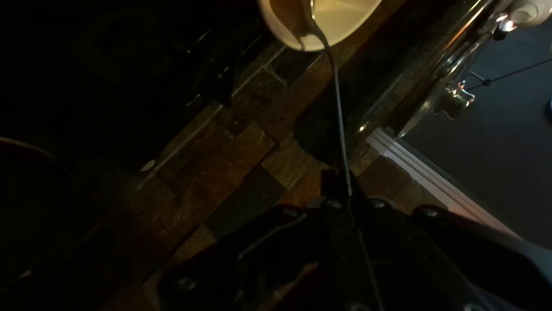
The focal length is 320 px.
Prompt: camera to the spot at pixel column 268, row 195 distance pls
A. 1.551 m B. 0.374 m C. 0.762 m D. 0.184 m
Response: B.

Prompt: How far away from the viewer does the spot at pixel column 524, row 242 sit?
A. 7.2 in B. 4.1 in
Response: B.

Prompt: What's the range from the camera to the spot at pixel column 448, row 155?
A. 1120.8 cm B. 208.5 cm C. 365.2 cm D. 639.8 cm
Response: B.

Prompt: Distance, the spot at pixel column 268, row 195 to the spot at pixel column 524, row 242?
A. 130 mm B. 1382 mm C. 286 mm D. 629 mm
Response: C.

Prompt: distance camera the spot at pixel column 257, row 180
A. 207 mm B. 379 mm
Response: B.

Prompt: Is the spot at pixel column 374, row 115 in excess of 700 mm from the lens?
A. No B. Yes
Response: A.

